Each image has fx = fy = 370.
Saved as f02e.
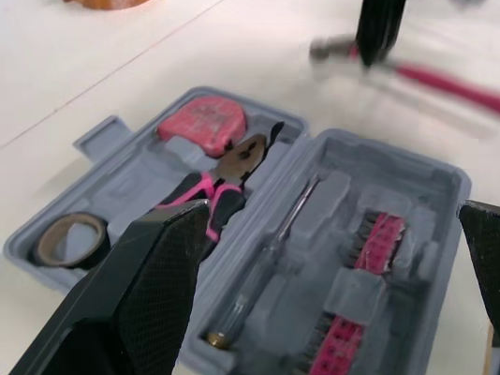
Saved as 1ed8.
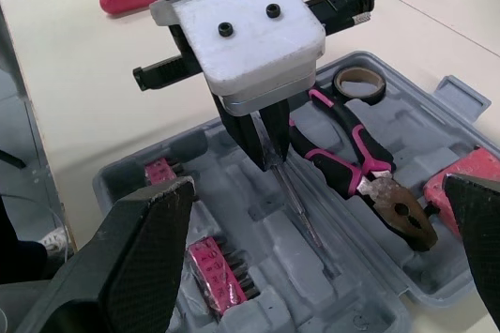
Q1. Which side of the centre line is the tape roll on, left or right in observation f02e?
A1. Left

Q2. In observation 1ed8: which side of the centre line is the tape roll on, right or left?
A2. Right

